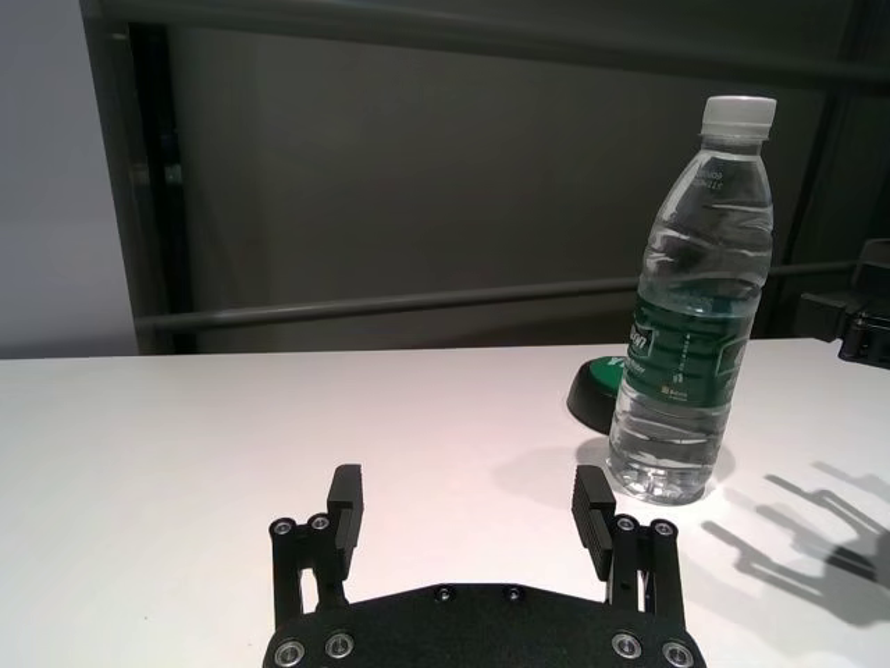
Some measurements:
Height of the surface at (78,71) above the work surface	218 mm
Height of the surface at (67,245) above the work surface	87 mm
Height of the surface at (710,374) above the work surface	89 mm
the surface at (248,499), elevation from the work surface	0 mm
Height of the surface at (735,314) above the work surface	121 mm
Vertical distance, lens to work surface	202 mm
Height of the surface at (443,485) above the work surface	0 mm
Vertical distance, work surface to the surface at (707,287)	132 mm
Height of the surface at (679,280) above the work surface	133 mm
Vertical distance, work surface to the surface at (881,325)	133 mm
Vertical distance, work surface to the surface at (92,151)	161 mm
